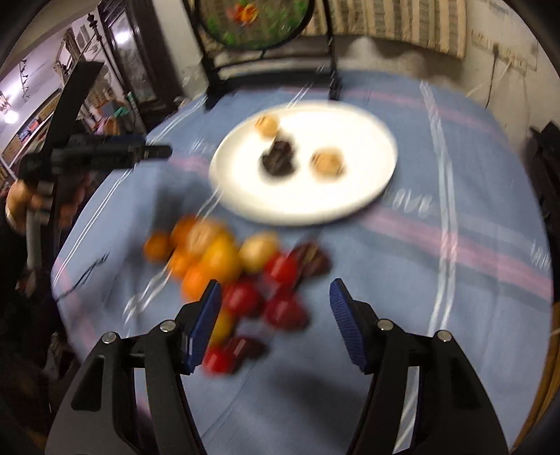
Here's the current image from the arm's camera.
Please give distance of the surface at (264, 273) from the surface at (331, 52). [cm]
45.8 cm
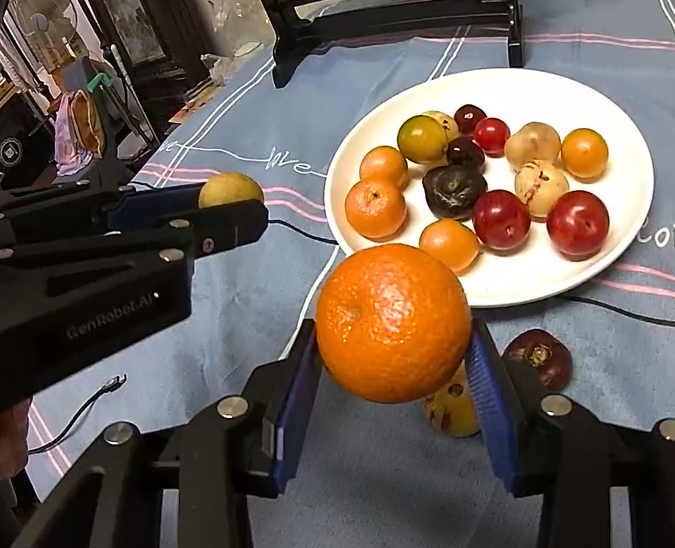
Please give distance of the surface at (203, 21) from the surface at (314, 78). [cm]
129.0 cm
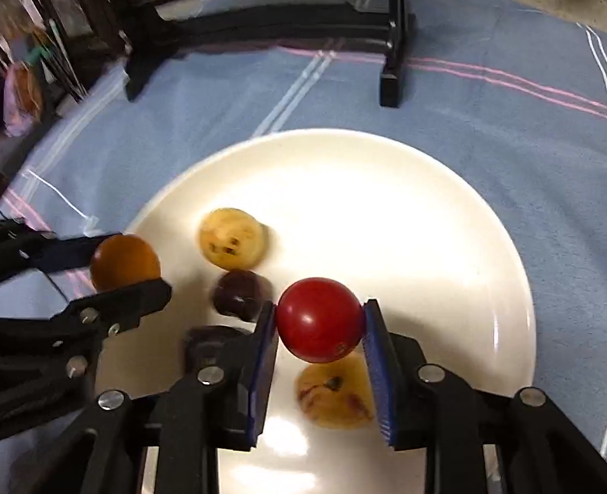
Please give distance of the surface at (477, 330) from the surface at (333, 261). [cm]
9.1 cm
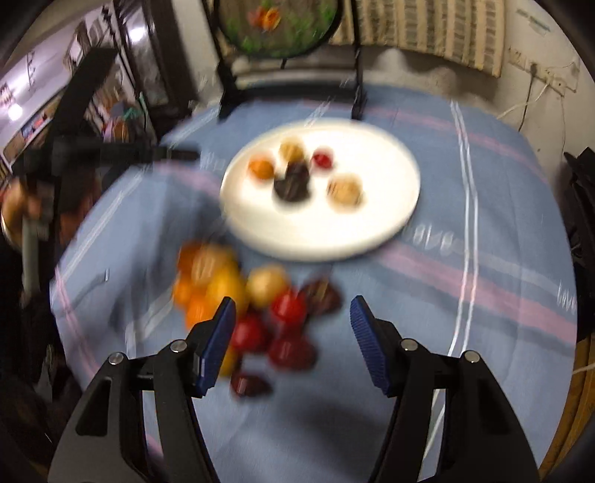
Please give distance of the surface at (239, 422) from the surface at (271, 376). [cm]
5.6 cm
